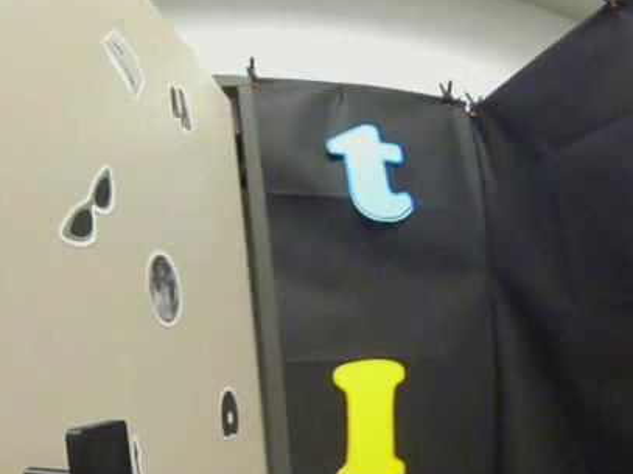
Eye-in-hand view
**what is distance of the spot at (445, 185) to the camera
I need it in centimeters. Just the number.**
117.2

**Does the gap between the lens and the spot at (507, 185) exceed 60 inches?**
No.

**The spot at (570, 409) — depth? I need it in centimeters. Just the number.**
85.4

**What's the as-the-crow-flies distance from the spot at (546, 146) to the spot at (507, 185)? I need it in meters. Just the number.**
0.168

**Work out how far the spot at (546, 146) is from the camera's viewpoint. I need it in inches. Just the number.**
38.7

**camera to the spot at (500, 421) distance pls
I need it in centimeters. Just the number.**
102.5

